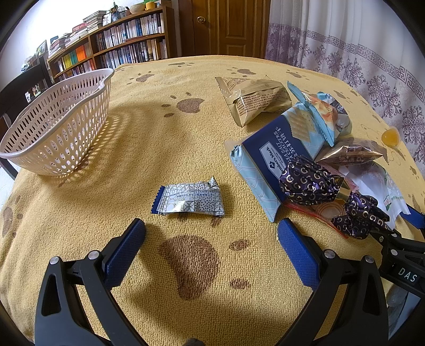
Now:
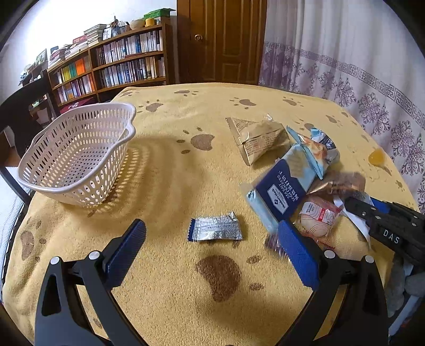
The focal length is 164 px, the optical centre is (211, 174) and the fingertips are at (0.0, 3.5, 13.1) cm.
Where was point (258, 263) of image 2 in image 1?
[245, 251]
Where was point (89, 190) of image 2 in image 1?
[52, 153]
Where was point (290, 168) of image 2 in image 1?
[291, 126]
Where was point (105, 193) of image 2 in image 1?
[72, 158]
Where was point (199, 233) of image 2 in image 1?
[167, 204]
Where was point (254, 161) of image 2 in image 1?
[247, 122]
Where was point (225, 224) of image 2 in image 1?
[200, 193]
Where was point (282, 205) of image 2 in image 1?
[281, 170]
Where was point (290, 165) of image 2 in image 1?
[291, 124]
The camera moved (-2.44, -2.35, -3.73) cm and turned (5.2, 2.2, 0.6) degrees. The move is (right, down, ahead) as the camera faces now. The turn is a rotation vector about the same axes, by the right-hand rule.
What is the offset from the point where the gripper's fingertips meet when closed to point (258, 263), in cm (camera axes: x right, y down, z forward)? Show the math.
Match in image 1: (245, 251)
Lens distortion: too large to triangulate
Estimated depth ≈ 13.3 cm
Right of the camera ≈ 4.4 cm
Down from the camera ≈ 8.4 cm
From the fingertips = (right, down, depth) - fingertips = (4.4, 8.4, 13.3) - (0.0, 3.5, 13.1) = (4.4, 4.9, 0.2) cm
Would closing now pinch that exact spot? no
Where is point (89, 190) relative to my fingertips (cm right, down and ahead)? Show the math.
Match in image 1: (52, 153)
Lens distortion: too large to triangulate
Estimated depth ≈ 12.1 cm
Right of the camera ≈ -11.3 cm
Down from the camera ≈ 1.5 cm
From the fingertips = (right, down, depth) - fingertips = (-11.3, 1.5, 12.1) - (0.0, 3.5, 13.1) = (-11.3, -2.0, -1.0) cm
Would closing now pinch that exact spot? no
